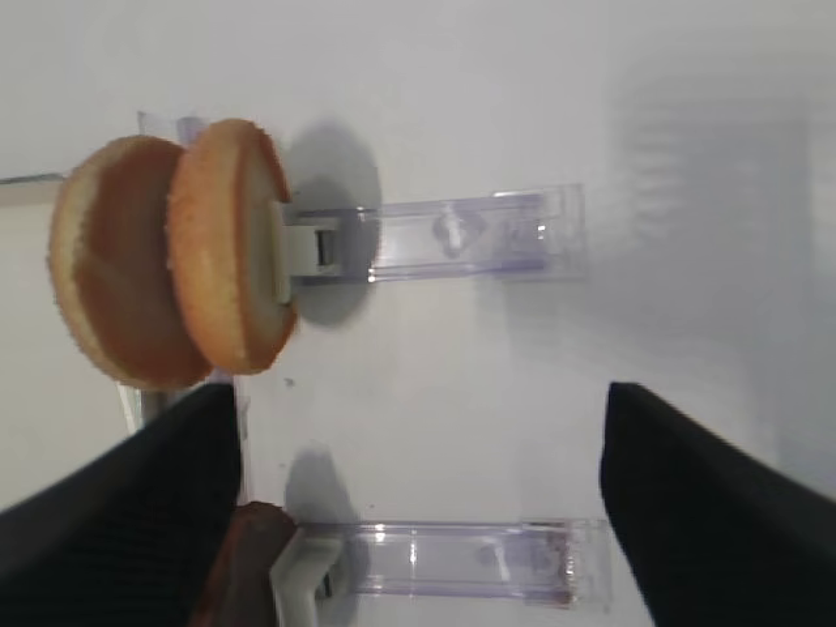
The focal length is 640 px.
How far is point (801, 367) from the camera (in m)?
0.260
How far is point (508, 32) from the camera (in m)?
0.262
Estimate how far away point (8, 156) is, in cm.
30.6
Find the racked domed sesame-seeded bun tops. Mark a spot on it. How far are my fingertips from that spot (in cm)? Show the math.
Where the fingertips would meet: at (419, 424), depth ≈ 12.2 cm
Racked domed sesame-seeded bun tops: at (234, 244), depth ≈ 19.5 cm
Forward = object depth − fingertip depth = 19.5 − 12.2 = 7.3 cm
Right of the fingertips ≈ -5.7 cm
Down from the fingertips ≈ -4.0 cm
Straight-line distance = √(forward² + right² + down²) = √(7.3² + (-5.7)² + (-4.0)²) = 10.1 cm
